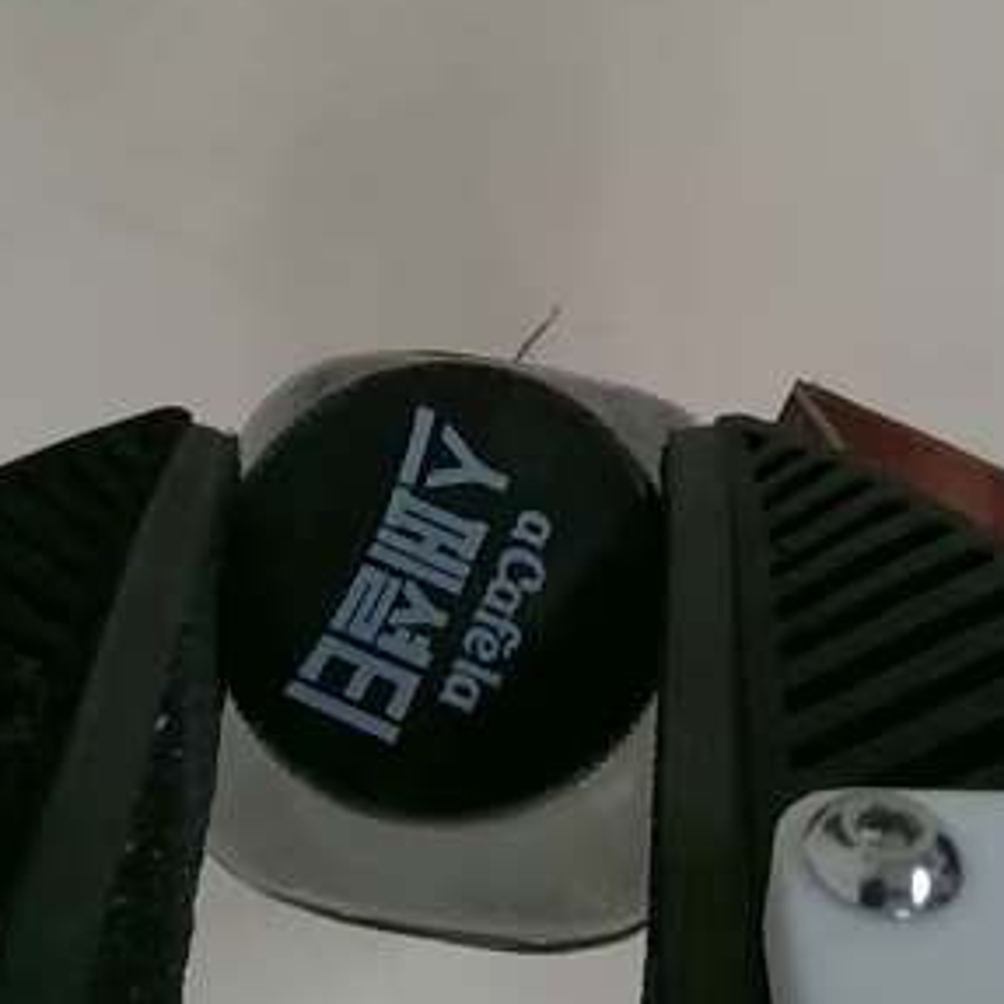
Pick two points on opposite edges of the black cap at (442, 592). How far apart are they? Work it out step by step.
True size ≈ 3.7 cm
Opposite edges: (442, 362), (442, 816)
Size in pixels = 816 - 362 = 454 px
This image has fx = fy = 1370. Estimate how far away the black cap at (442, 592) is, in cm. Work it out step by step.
Depth = focal length · true size / size in pixels = 1370 · 3.7 / 454 = 11.2 cm
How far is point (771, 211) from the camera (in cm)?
31.4
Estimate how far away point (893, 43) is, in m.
0.33
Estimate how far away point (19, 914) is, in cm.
7.1
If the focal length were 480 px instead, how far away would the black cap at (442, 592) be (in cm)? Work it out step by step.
Depth = focal length · true size / size in pixels = 480 · 3.7 / 454 = 3.9 cm
